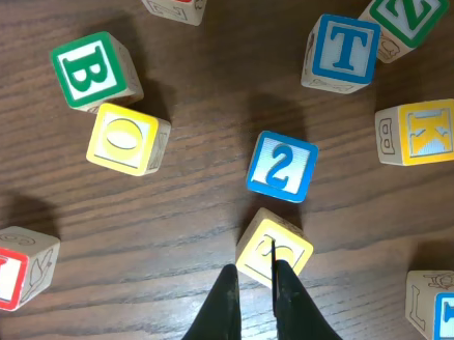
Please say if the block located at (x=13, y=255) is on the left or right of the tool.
Left
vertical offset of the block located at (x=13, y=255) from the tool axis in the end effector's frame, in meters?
Down 0.036 m
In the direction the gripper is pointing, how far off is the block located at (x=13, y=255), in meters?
0.060 m
